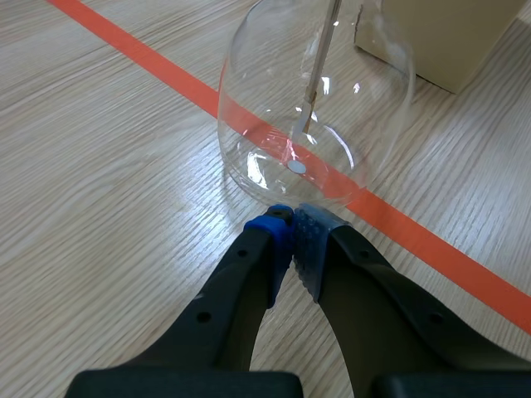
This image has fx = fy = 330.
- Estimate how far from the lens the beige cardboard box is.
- About 23.4 cm
